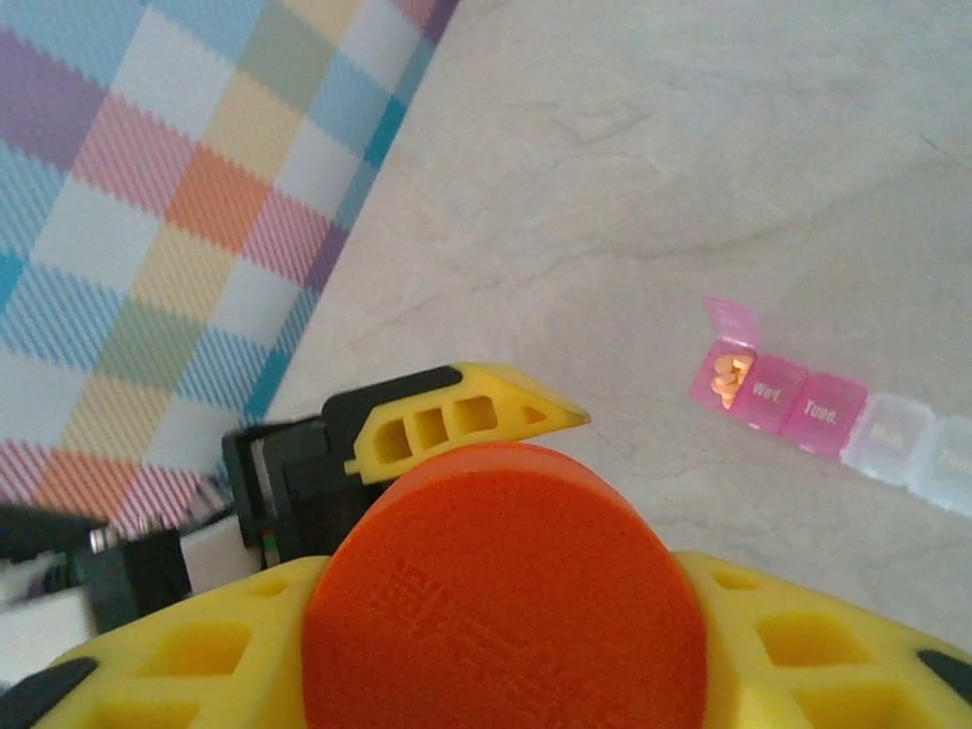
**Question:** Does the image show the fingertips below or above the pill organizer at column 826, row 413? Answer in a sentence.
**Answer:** The fingertips appear below the pill organizer at column 826, row 413 in the image.

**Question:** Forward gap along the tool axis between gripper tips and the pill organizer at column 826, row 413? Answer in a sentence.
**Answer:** It's 19.3 centimetres.

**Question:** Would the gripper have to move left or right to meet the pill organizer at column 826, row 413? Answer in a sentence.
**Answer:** I'm going with right.

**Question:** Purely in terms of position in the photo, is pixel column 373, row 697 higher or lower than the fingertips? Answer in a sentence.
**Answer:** Pixel column 373, row 697 is lower in the photo.

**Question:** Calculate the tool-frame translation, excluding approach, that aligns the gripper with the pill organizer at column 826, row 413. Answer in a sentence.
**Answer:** You'd move 17.5 centimetres right and 8.2 centimetres down.

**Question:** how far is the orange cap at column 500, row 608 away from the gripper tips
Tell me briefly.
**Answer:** My estimate: 2.6 centimetres.

